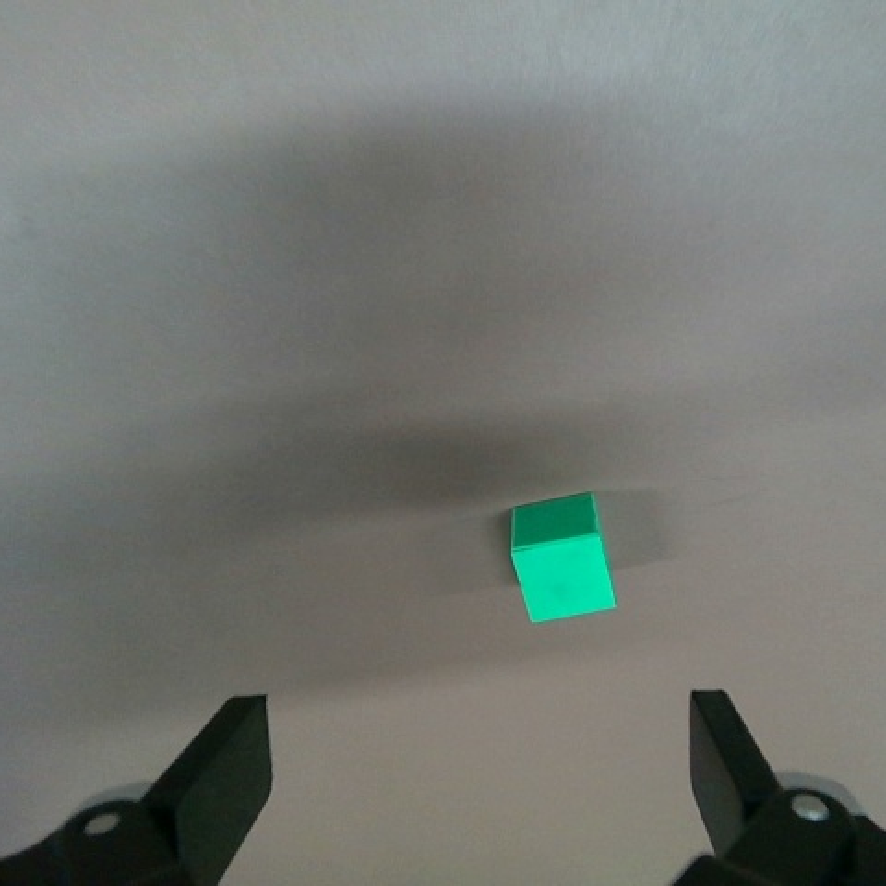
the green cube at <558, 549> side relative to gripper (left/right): right
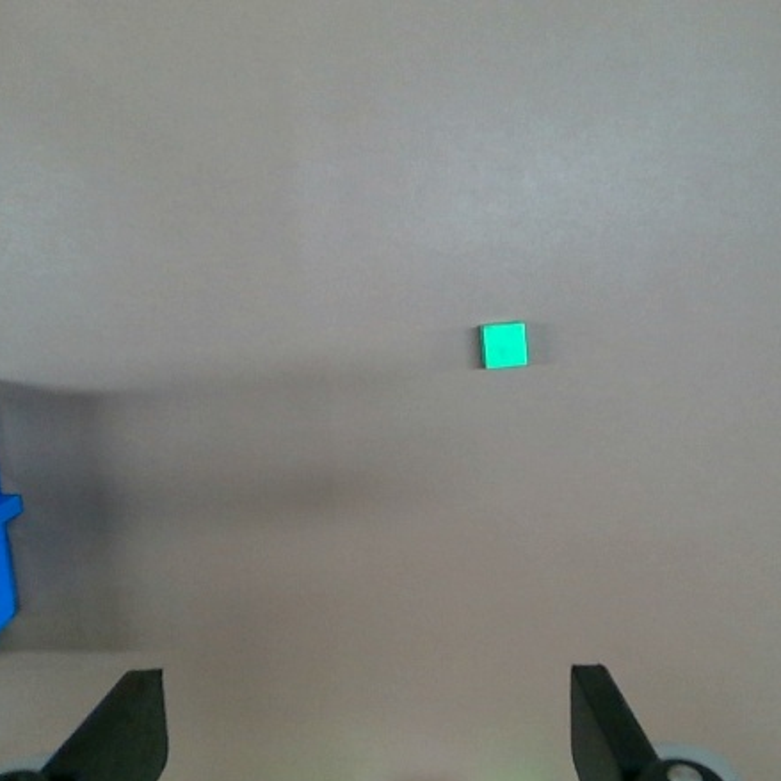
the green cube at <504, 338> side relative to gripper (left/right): right
